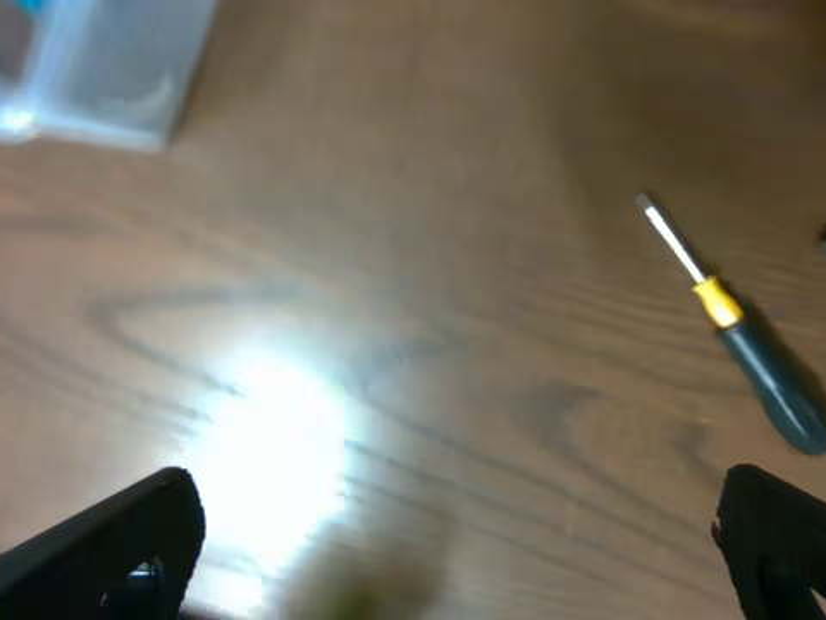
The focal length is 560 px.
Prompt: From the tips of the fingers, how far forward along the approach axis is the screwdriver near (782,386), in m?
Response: 0.149m.

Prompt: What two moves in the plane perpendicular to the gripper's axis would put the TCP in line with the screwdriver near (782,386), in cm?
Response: 15.4cm to the right and 7.0cm down.

